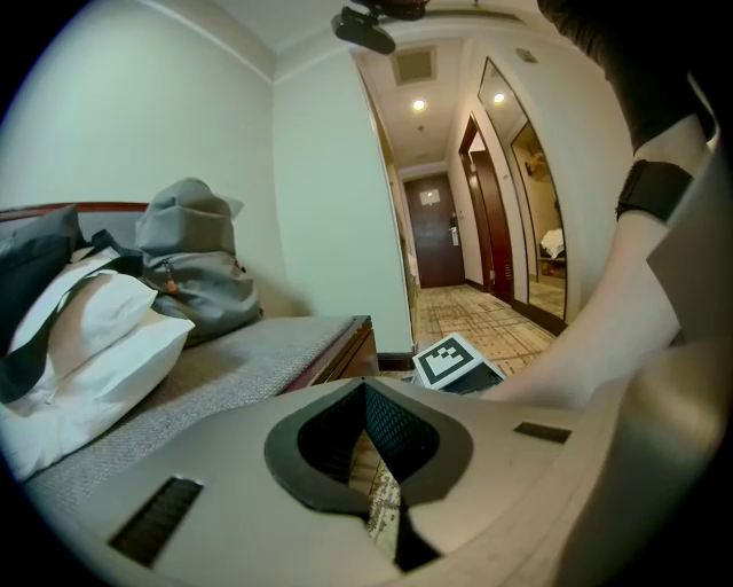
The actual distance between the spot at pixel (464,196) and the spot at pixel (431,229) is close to 0.81 meters.
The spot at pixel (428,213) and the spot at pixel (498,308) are 2.06 meters apart.
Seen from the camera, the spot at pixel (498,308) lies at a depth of 1.36 meters.
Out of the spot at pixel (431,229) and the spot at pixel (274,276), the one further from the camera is the spot at pixel (431,229).
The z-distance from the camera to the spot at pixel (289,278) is 0.99 meters.
